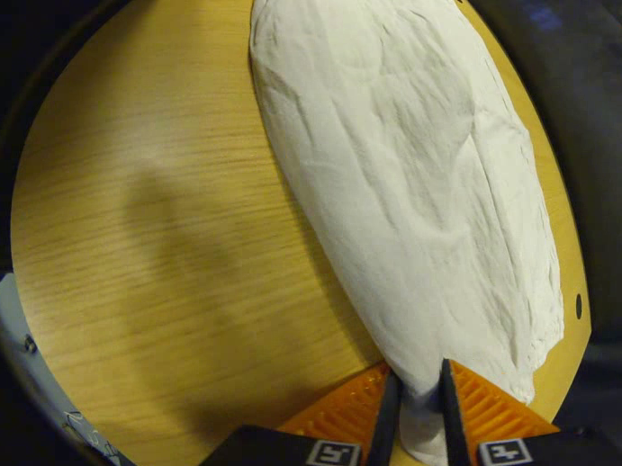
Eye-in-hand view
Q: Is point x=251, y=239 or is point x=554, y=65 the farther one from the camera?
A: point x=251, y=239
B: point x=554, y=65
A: B
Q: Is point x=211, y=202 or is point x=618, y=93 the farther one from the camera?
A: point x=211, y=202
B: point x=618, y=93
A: B
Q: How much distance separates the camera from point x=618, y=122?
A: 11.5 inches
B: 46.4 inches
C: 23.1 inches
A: A
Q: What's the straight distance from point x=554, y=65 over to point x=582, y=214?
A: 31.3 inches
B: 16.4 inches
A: B
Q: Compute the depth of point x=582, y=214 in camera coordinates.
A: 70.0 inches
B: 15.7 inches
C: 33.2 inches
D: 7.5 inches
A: B
